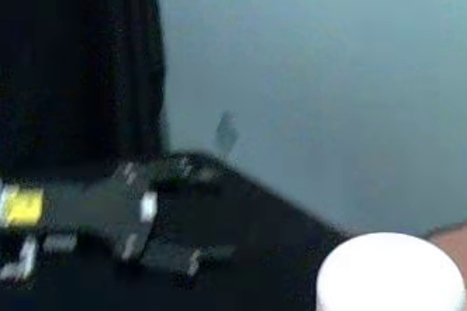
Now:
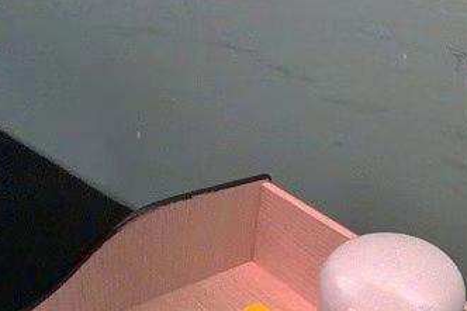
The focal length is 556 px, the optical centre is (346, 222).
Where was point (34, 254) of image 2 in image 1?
[304, 276]
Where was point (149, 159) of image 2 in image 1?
[387, 205]
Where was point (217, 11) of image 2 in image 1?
[456, 89]
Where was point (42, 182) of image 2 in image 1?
[299, 223]
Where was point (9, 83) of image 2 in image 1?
[272, 147]
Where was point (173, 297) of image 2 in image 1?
hidden
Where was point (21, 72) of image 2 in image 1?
[284, 138]
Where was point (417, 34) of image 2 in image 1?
out of view
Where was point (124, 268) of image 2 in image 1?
hidden
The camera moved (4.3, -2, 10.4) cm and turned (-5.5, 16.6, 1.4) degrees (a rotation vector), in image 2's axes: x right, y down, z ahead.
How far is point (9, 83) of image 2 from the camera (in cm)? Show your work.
In image 1: (272, 147)
Lens distortion: too large to triangulate
Estimated depth ≈ 58.9 cm
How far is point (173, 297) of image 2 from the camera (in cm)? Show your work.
In image 1: hidden, so can't triangulate
Estimated depth ≈ 29.5 cm
